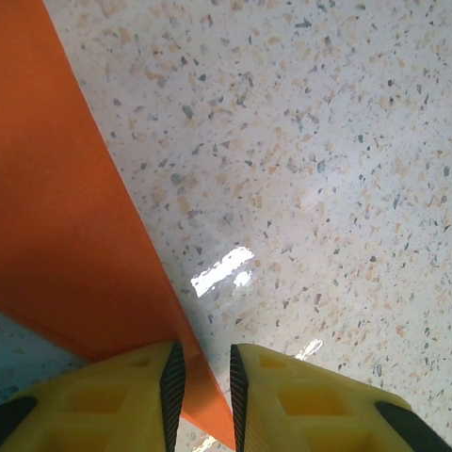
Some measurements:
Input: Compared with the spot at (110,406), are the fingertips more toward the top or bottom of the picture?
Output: top
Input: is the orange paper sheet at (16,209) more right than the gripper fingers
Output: nope
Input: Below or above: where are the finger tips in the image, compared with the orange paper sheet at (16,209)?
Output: below
